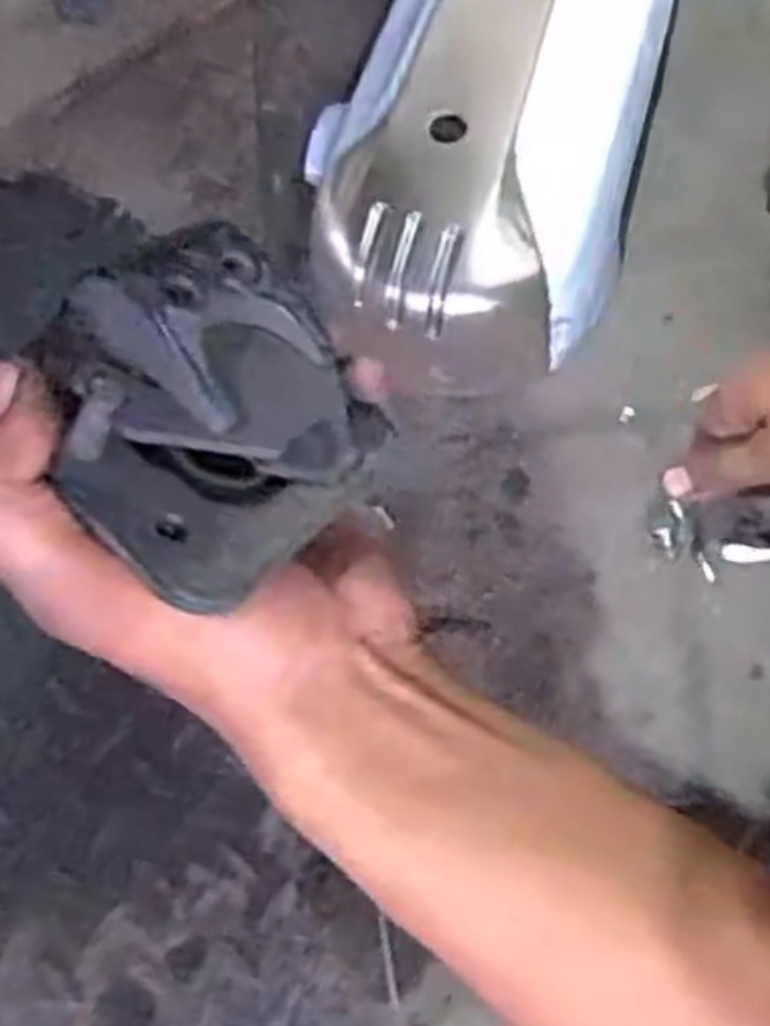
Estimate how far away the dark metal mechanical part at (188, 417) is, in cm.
26.1
